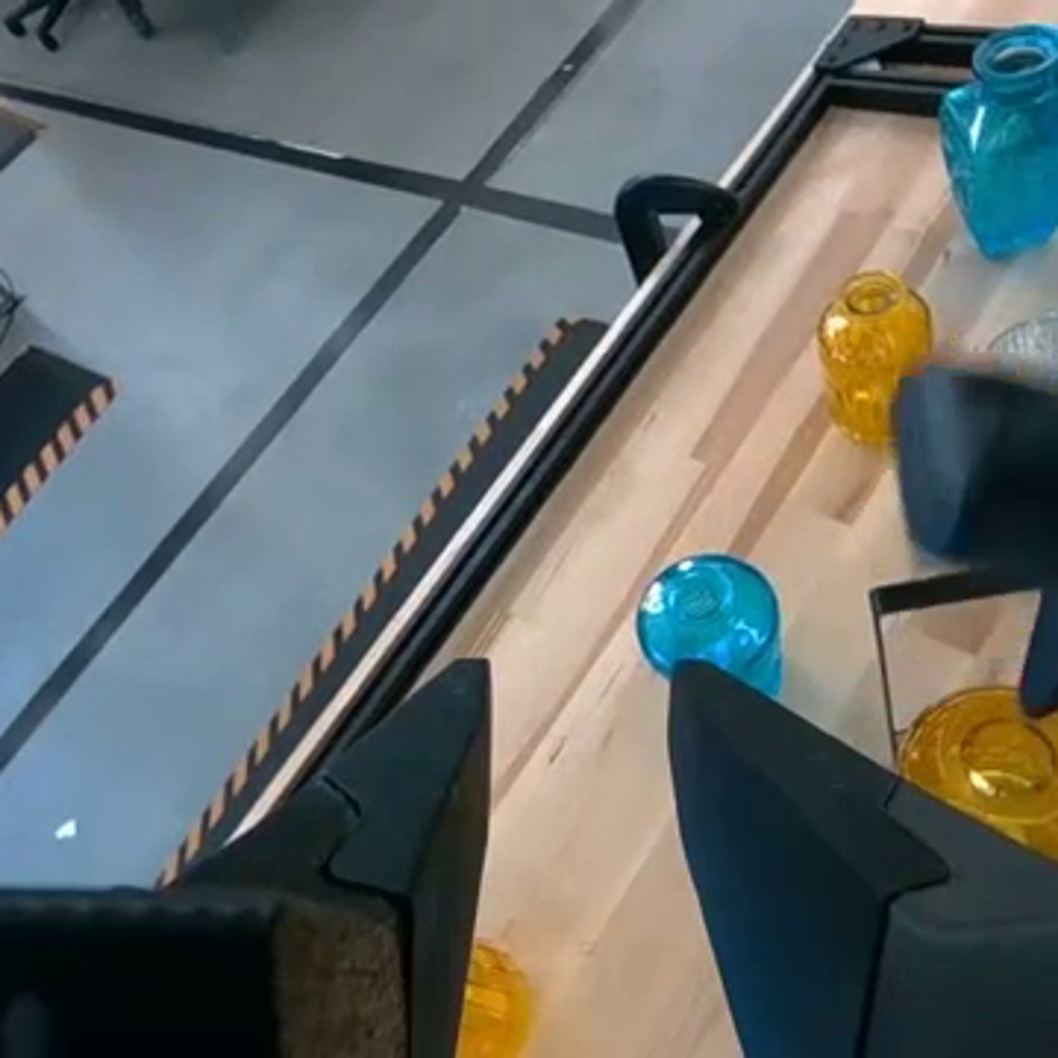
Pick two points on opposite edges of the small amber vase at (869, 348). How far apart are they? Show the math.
Actual size ≈ 9.4 cm
Endpoints: (836, 425), (899, 280)
Size in the image = sqrt((899 - 836)^2 + (425 - 280)^2) = 158 px
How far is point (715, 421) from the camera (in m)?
0.621
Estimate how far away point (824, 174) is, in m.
0.701
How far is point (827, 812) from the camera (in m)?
0.069
